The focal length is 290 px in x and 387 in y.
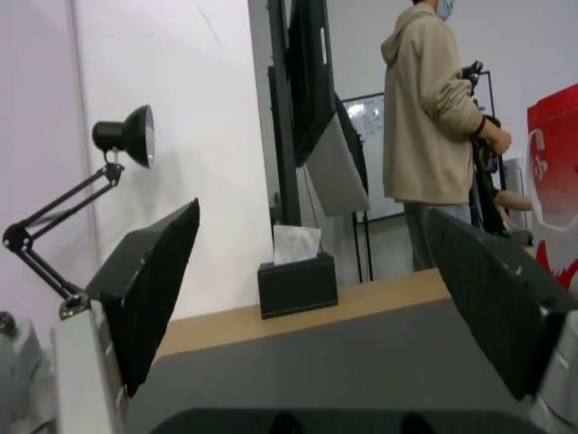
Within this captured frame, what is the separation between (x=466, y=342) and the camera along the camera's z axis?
480 mm

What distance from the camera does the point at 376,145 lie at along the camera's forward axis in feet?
9.49

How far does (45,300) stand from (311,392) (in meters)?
0.89

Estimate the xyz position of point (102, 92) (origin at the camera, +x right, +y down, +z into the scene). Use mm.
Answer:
(-571, -289, 888)

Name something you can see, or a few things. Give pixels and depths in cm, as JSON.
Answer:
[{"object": "desk lamp", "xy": [124, 135], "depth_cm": 71.6}, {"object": "tissue box", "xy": [298, 292], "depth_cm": 73.7}]

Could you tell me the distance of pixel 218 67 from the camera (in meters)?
0.91

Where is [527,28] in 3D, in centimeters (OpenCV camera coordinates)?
(257.2, -152.6, 309.1)

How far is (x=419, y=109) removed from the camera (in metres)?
1.30

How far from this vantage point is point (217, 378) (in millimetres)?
494

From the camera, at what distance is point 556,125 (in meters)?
0.46

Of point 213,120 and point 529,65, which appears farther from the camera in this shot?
point 529,65

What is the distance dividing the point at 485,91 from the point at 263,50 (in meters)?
2.34

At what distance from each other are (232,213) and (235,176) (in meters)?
0.09

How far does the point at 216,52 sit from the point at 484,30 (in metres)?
3.42

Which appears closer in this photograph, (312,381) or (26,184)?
(312,381)

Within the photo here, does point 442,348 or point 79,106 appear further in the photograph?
point 79,106

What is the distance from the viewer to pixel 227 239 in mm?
905

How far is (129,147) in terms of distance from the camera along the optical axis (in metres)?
0.72
